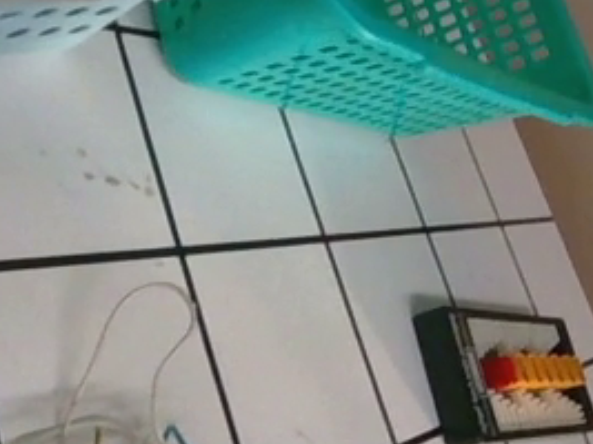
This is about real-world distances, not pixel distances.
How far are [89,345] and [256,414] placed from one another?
0.266 feet

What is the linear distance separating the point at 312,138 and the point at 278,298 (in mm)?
103

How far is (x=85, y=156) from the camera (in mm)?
324

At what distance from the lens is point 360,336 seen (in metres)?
0.42

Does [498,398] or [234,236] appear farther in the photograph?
[498,398]

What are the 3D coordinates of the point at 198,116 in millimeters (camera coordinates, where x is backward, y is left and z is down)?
(-384, 43, -47)

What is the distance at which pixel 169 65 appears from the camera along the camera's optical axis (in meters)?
0.38

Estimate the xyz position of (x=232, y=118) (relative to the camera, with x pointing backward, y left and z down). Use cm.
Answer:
(-40.3, 3.0, -4.8)

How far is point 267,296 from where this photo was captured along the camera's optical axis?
37.6 cm

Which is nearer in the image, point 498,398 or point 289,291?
point 289,291

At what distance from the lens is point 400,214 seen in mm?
491

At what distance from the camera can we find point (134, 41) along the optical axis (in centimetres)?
36.8

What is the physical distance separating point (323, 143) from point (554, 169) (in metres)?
0.33

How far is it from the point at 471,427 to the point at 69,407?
0.737 ft

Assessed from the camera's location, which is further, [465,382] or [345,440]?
[465,382]

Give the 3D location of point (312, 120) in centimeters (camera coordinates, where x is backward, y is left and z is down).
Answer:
(-45.5, -0.7, -5.3)

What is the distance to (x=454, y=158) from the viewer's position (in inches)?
22.54

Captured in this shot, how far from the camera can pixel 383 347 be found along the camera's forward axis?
1.411ft

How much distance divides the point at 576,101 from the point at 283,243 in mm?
167

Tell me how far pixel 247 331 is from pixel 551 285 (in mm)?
318

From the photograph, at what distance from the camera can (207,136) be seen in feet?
1.26
